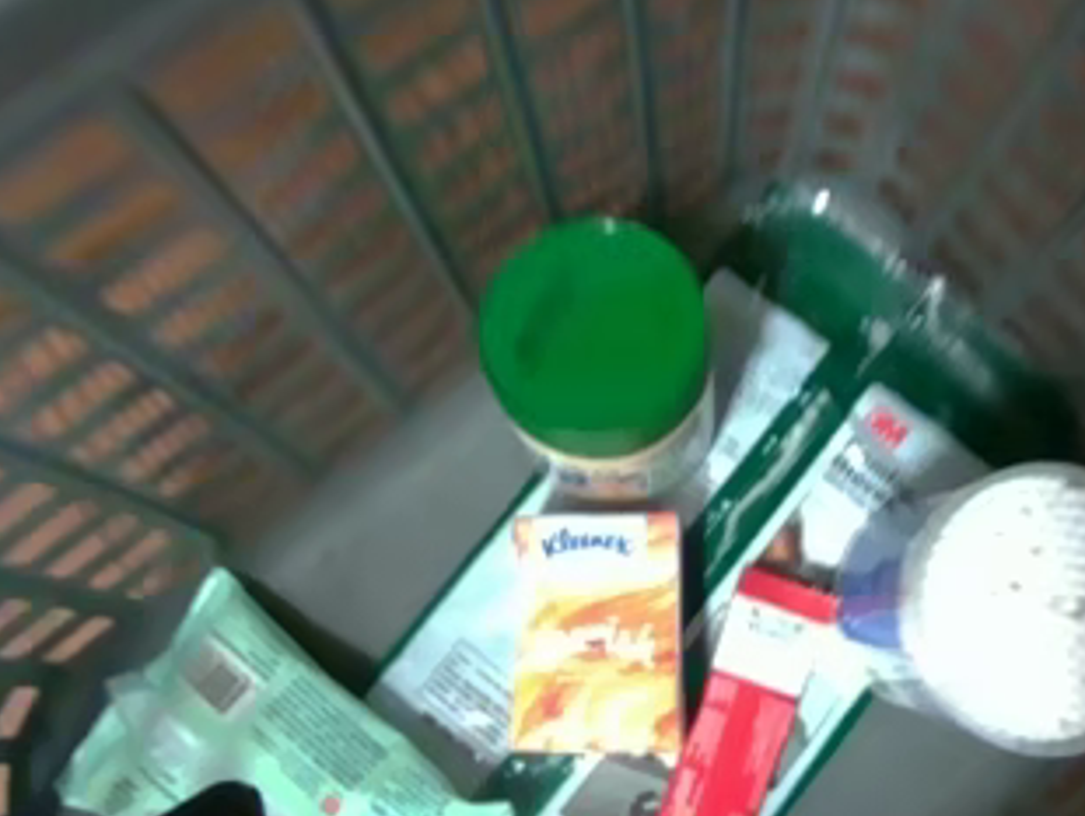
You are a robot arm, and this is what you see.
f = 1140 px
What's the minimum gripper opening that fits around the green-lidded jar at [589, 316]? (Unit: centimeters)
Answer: Close to 6.3 cm.
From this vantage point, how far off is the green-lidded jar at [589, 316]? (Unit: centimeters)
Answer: I'd say 32.4 cm.
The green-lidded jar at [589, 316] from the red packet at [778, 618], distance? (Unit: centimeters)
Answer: I'd say 12.3 cm.
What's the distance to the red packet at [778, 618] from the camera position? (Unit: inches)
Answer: The red packet at [778, 618] sits about 14.9 in away.
